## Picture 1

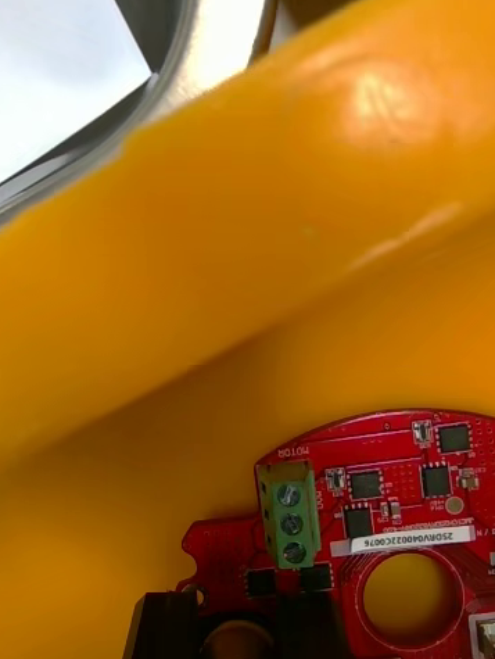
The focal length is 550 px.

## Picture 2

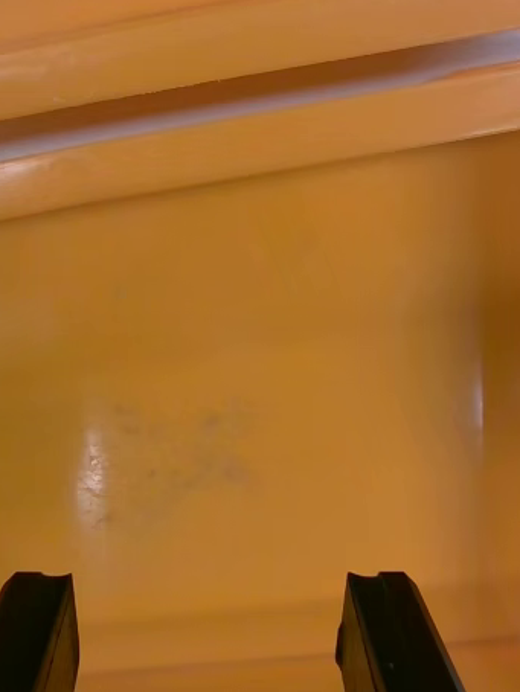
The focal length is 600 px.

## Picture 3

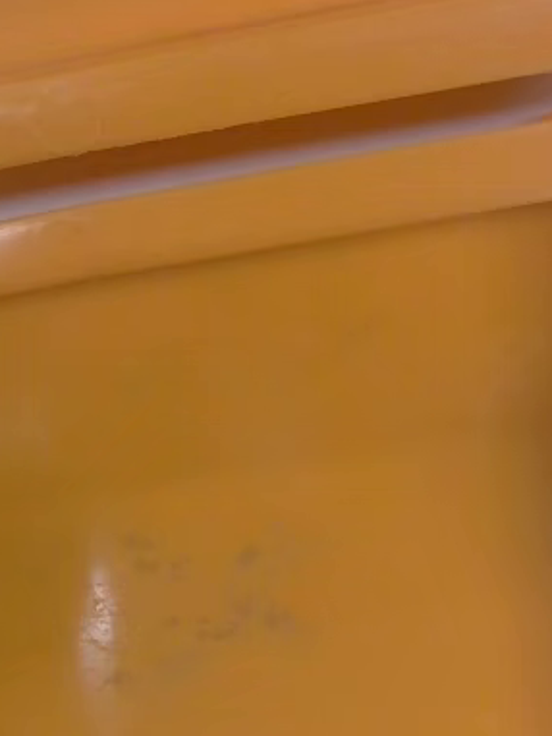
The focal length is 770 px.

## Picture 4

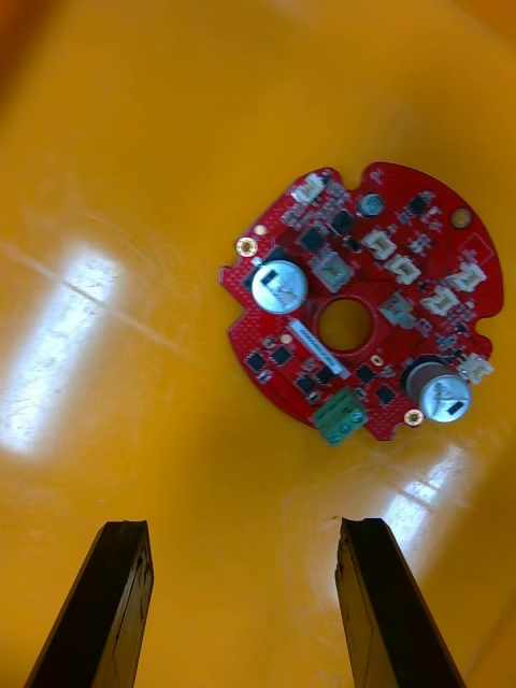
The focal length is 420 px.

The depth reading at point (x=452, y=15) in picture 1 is three centimetres.
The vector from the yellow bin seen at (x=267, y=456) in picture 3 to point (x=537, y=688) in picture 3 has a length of fourteen centimetres.
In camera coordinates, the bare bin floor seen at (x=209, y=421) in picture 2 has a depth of twenty-six centimetres.
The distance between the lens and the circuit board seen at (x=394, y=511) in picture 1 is ten centimetres.
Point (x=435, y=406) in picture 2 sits twenty-six centimetres from the camera.
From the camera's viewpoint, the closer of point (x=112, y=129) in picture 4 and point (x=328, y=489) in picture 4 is point (x=112, y=129) in picture 4.
